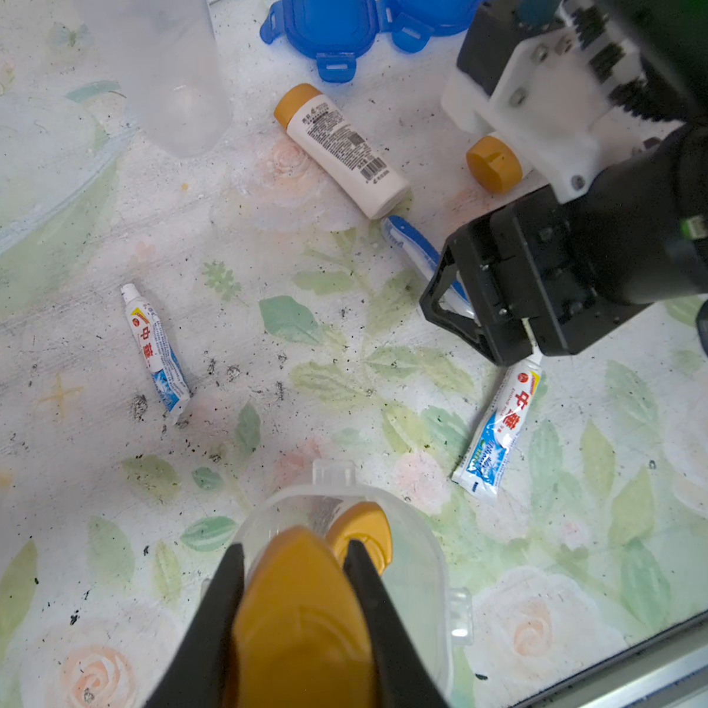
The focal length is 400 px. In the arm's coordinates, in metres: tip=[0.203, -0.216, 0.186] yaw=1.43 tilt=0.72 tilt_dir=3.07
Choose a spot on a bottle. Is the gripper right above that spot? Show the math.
Bottle: at (299, 618)
Where the gripper would land: (299, 567)
Error right in the picture: about 0.001 m
Error up in the picture: about 0.000 m
Picture right, in the arm's axes = (cos(yaw), sin(yaw)) = (cos(1.43), sin(1.43)) = (0.140, 0.990)
Picture up, in the arm's axes = (-sin(yaw), cos(yaw)) = (-0.990, 0.140)
Move = error right * picture right + error up * picture up = 0.001 * (0.140, 0.990) + 0.000 * (-0.990, 0.140) = (0.000, 0.001) m
Target = tip + move = (0.203, -0.216) + (0.000, 0.001) = (0.203, -0.215) m
Length of the move = sqrt(0.000^2 + 0.001^2) = 0.001 m
Lined up (within 0.02 m)? 0.001 < 0.02, so yes
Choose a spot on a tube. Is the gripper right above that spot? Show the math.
Tube: at (154, 348)
Where the gripper would land: (299, 567)
Error right in the picture: about -0.109 m
Error up in the picture: about 0.090 m
Picture right, in the arm's axes = (cos(yaw), sin(yaw)) = (cos(1.43), sin(1.43)) = (0.140, 0.990)
Picture up, in the arm's axes = (-sin(yaw), cos(yaw)) = (-0.990, 0.140)
Move = error right * picture right + error up * picture up = -0.109 * (0.140, 0.990) + 0.090 * (-0.990, 0.140) = (-0.104, -0.095) m
Target = tip + move = (0.203, -0.216) + (-0.104, -0.095) = (0.099, -0.311) m
Length of the move = sqrt((-0.104)^2 + (-0.095)^2) = 0.141 m
Lined up (within 0.02 m)? 0.141 >= 0.02, so no
